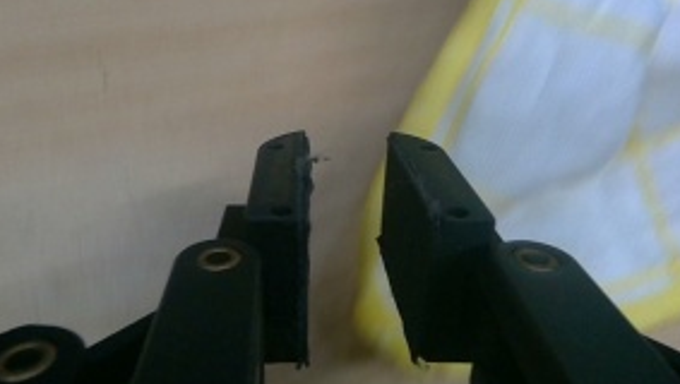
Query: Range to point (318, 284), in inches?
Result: ~4.6 in
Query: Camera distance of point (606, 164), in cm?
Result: ~16.5 cm
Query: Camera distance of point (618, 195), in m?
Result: ~0.161 m
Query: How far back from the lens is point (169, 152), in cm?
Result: ~13.9 cm
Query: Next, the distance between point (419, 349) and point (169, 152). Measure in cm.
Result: ~9.0 cm
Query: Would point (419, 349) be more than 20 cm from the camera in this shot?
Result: No
